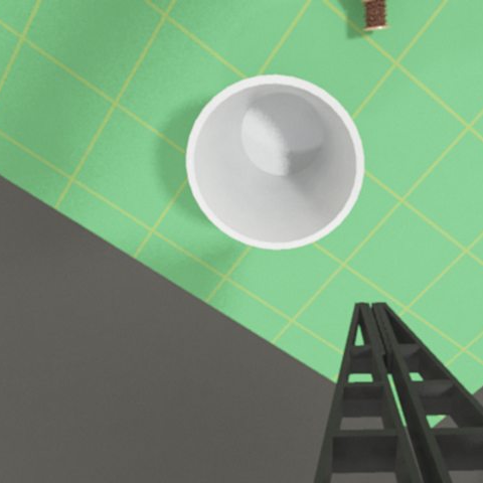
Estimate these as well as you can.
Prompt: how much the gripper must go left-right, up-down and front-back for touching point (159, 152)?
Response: 10.7cm left, 2.9cm up, 13.8cm forward

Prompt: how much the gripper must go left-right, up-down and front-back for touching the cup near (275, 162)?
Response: 3.7cm left, 2.4cm up, 13.2cm forward

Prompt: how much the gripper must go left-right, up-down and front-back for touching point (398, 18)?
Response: 3.1cm right, 10.1cm up, 13.1cm forward

